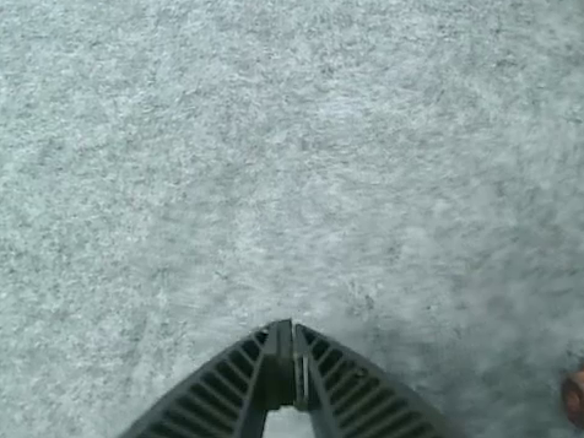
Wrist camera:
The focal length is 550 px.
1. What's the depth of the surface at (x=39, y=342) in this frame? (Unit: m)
0.185 meters
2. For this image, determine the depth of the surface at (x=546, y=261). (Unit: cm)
18.1 centimeters
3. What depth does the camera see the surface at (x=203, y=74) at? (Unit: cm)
23.6 centimeters
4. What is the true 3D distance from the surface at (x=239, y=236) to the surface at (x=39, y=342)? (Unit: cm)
7.3 centimeters
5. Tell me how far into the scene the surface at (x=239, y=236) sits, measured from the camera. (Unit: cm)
19.7 centimeters
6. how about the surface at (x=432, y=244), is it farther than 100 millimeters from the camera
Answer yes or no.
yes
